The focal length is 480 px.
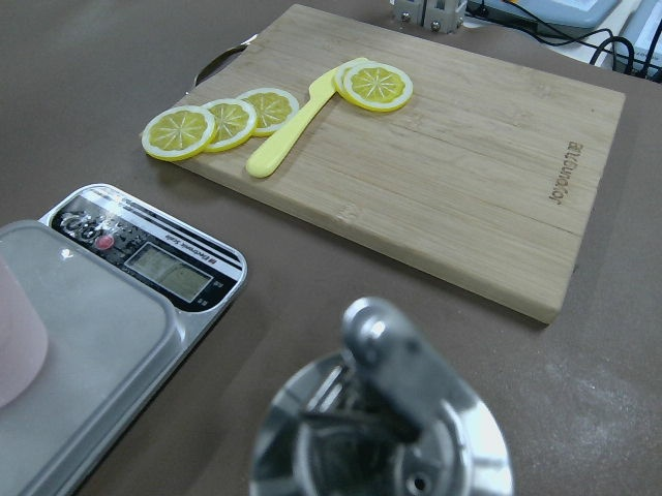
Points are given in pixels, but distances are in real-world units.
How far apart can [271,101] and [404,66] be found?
0.127 metres

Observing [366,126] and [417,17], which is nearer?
[366,126]

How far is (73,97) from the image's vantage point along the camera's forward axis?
43.2cm

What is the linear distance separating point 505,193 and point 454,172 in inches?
1.52

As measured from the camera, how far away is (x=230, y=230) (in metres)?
0.337

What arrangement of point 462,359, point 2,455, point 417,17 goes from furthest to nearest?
1. point 417,17
2. point 462,359
3. point 2,455

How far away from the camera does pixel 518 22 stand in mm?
672

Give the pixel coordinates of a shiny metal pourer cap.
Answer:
[389, 433]

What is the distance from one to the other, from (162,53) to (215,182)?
0.646 feet

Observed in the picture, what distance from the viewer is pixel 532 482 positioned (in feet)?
0.782

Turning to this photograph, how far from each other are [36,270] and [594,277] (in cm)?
34.2

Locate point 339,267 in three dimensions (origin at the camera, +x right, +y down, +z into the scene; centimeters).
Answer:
(0.5, 1.4, 31.7)

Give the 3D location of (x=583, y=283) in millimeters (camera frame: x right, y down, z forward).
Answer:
(162, 24, 308)

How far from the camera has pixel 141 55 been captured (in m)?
0.473

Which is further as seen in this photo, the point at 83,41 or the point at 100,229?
the point at 83,41

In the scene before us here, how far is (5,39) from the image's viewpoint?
49.3 cm

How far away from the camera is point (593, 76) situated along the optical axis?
0.439m

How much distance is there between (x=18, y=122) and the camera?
1.351 feet
